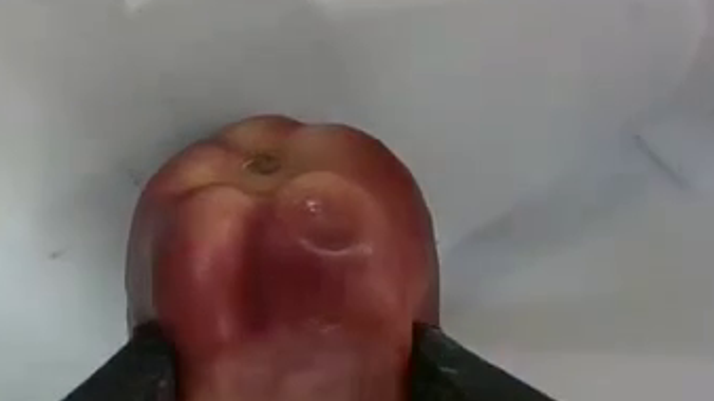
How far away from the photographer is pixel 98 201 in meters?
0.122

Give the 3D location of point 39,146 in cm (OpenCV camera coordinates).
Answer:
(-5.5, -1.0, 11.3)

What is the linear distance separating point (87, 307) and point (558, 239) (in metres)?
0.095

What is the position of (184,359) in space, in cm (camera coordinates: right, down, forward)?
(-2.5, 2.3, 9.5)

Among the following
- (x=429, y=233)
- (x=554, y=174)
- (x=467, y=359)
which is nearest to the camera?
(x=467, y=359)

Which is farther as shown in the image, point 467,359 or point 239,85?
point 239,85

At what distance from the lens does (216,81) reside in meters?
0.114

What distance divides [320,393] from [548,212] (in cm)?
6.3

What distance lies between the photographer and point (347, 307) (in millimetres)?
96

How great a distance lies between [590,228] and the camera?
0.139 m

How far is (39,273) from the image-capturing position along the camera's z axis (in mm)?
127

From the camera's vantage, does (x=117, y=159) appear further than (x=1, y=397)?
No

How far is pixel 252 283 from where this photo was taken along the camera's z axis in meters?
0.095

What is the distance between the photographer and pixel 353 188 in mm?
103

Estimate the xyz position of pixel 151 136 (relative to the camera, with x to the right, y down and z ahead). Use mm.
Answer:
(-36, -11, 117)

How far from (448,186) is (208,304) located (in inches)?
2.32

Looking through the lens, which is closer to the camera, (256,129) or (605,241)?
(256,129)

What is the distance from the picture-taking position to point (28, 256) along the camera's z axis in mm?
125

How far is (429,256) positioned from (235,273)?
0.107 ft

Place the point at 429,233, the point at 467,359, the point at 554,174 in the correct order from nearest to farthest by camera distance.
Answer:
1. the point at 467,359
2. the point at 429,233
3. the point at 554,174

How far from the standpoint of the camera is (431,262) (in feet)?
0.369

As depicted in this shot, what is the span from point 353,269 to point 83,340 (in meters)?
0.075

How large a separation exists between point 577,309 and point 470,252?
0.075 ft
